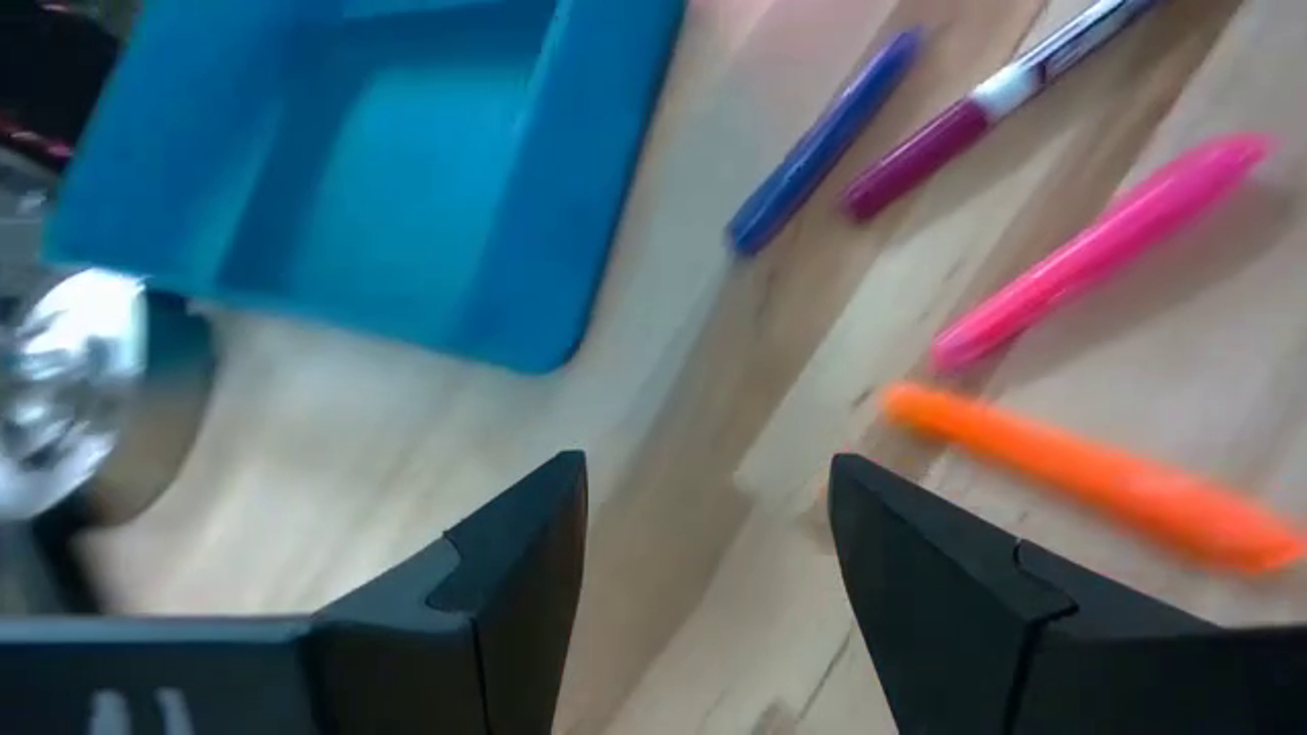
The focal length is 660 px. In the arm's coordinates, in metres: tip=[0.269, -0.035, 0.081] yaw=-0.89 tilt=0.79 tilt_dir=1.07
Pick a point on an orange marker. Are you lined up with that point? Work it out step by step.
Orange marker: pixel (1103, 480)
Where the gripper would land if it went straight down: (804, 544)
Gap right in the picture ≈ 0.072 m
Gap up in the picture ≈ 0.009 m
Picture right, in the arm's axes = (cos(yaw), sin(yaw)) = (cos(-0.89), sin(-0.89)) = (0.629, -0.777)
Picture up, in the arm's axes = (-sin(yaw), cos(yaw)) = (0.777, 0.629)
Move = gap right × picture right + gap up × picture up = 0.072 × (0.629, -0.777) + 0.009 × (0.777, 0.629) = (0.052, -0.050) m
Goal = tip + move = (0.269, -0.035) + (0.052, -0.050) = (0.321, -0.085) m
Length of the move = √(0.052² + (-0.050)²) = 0.072 m
Lined up (within 0.02 m)? 0.072 ≥ 0.02, so no
